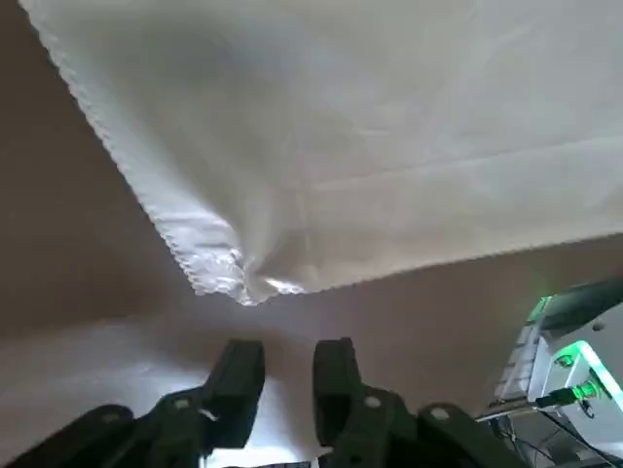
- How far into the scene is pixel (x=446, y=197), counting from the camera?
- Estimated at 22.8 cm.
- Can you tell if pixel (x=475, y=124) is closer to the camera than pixel (x=72, y=344)? (Y/N)
- Y
- Find the depth of pixel (x=515, y=188).
- Depth: 23.2 cm.
- Estimate depth: pixel (x=445, y=401).
- About 43.5 cm.
